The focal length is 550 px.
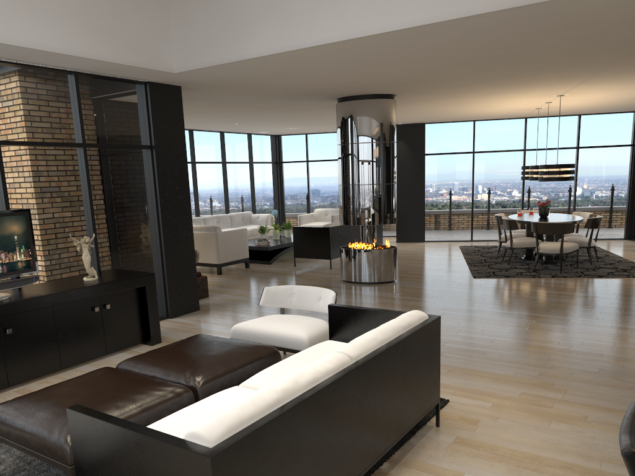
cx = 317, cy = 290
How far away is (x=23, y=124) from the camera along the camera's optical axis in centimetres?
509

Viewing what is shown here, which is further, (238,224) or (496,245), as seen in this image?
(238,224)

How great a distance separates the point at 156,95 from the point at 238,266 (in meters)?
4.65

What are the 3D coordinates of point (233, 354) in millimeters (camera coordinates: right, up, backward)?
(-569, -432, -3709)

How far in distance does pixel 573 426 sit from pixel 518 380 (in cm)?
82

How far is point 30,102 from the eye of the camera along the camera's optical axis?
513 cm

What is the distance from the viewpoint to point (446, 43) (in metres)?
4.81

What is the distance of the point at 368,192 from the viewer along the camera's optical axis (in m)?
8.00

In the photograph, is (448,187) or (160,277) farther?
(448,187)

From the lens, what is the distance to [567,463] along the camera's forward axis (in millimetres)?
3078

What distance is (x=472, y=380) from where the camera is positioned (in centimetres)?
434

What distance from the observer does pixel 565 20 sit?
4.23 m

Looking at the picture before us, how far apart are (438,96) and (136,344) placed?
18.7 ft

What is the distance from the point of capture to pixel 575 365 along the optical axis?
4.58 meters

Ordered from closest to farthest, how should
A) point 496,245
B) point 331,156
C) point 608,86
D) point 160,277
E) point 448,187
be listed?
point 160,277, point 608,86, point 496,245, point 448,187, point 331,156

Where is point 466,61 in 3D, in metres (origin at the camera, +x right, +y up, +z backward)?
(1.53, 2.36, -5.63)

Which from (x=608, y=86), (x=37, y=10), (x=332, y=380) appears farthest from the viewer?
(x=608, y=86)

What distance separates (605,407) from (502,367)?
946mm

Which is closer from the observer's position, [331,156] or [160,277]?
[160,277]

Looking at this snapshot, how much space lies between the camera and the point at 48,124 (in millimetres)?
5292

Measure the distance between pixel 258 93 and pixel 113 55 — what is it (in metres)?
2.47

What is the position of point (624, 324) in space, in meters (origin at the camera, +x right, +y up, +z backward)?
(3.21, -0.36, -5.71)

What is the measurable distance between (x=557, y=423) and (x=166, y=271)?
462 cm
